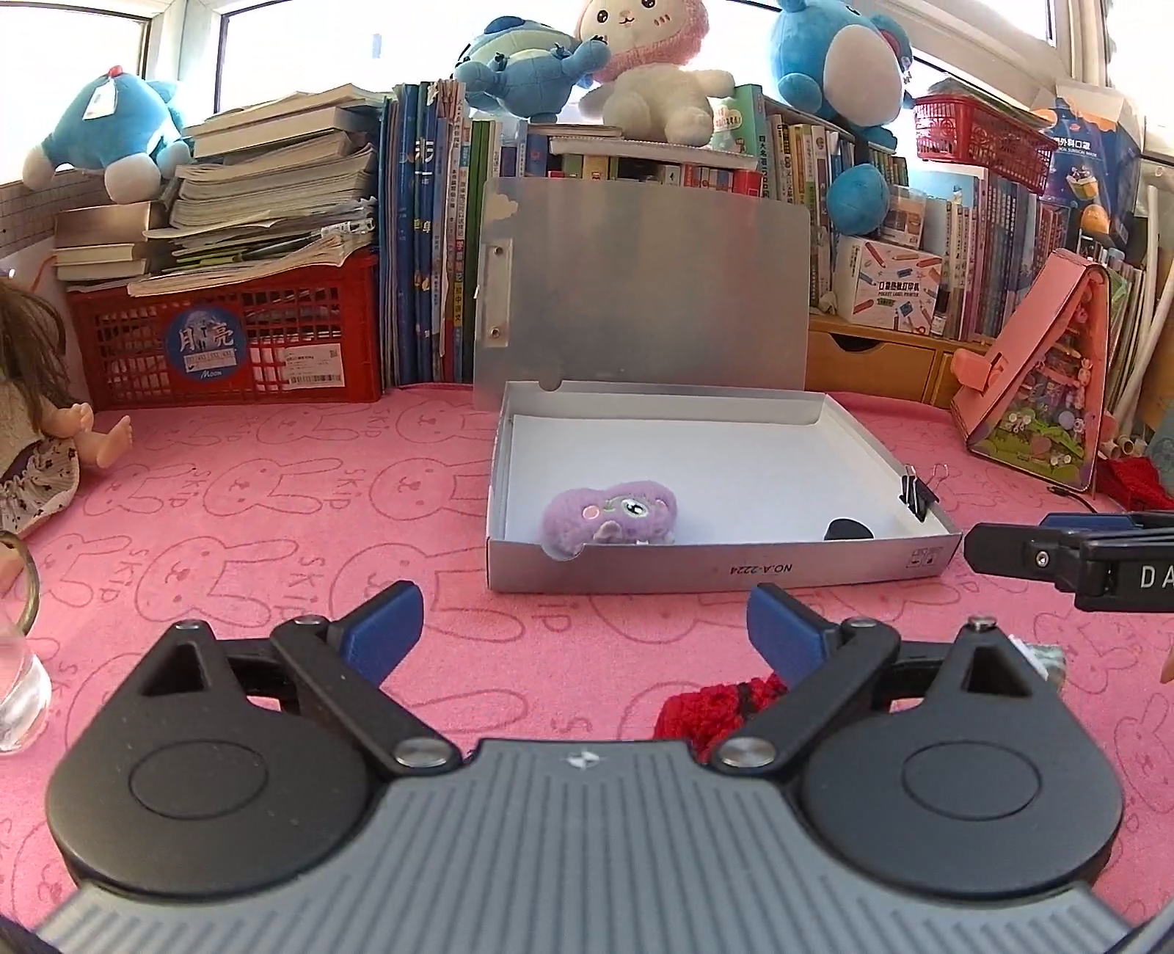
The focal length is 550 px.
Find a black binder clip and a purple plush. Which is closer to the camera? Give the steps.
Black binder clip: pixel (918, 496), depth ≈ 34.4 cm
Purple plush: pixel (610, 514), depth ≈ 29.1 cm
Compare the depths: 29.1 < 34.4
Answer: purple plush
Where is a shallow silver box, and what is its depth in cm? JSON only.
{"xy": [720, 569], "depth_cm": 28.4}
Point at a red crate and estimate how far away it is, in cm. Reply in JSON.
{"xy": [228, 338], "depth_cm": 45.0}
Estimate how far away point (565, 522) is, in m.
0.291
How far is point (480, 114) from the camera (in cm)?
43.7
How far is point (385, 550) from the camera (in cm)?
30.7
